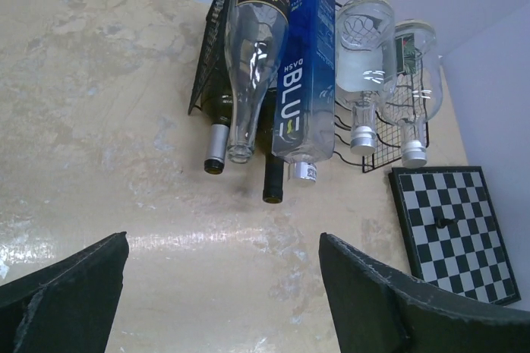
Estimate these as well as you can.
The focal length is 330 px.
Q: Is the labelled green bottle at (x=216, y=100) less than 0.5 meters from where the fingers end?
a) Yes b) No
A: a
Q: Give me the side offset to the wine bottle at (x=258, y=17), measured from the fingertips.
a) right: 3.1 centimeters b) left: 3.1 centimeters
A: a
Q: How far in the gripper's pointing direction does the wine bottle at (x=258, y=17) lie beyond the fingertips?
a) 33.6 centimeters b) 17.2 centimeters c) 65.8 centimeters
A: a
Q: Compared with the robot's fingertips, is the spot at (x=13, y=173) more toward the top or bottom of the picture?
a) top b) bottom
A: a
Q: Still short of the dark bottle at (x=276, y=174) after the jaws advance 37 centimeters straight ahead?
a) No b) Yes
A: a
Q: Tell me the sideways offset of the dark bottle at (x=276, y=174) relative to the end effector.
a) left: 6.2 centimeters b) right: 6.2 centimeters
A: b
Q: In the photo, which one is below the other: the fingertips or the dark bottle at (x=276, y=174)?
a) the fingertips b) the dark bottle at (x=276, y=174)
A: a
